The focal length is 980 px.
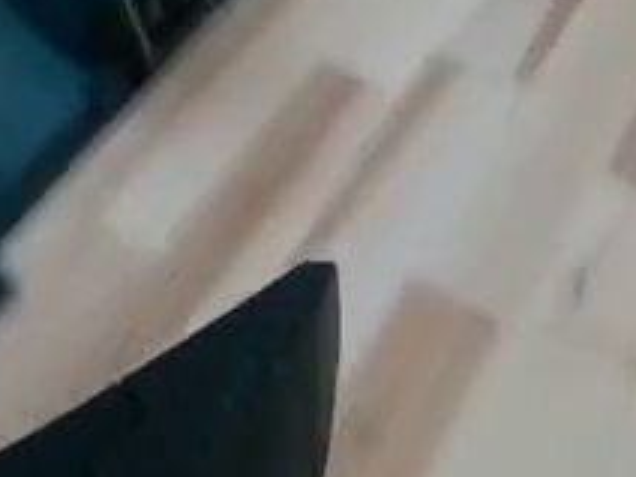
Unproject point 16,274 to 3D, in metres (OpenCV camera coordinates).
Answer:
(-0.109, 0.012, 0.379)

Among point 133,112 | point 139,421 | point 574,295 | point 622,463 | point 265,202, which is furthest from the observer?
point 133,112

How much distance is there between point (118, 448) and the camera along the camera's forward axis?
0.07 m

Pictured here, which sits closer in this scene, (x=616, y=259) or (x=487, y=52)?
(x=616, y=259)

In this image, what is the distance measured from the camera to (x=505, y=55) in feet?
1.33

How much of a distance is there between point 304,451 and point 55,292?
295mm

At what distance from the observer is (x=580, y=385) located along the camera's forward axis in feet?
1.08

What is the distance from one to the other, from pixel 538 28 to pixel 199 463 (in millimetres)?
374

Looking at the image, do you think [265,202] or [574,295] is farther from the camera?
[265,202]

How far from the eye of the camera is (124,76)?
0.42m

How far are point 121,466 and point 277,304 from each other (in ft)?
0.10

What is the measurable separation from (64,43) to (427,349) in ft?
1.72

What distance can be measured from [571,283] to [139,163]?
17.6 cm

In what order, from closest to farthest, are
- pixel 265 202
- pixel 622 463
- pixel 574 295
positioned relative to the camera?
pixel 622 463
pixel 574 295
pixel 265 202

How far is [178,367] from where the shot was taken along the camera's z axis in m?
0.08

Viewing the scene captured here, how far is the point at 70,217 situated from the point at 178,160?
1.80 inches

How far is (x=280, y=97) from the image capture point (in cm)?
40.9

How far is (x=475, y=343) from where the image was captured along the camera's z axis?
1.122 feet

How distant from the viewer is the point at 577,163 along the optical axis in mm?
375

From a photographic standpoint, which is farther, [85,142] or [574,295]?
[85,142]

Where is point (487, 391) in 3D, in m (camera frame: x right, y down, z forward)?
(0.058, 0.052, 0.333)

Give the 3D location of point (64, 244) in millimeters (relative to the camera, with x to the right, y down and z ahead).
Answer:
(-93, 1, 384)

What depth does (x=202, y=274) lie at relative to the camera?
1.215 ft
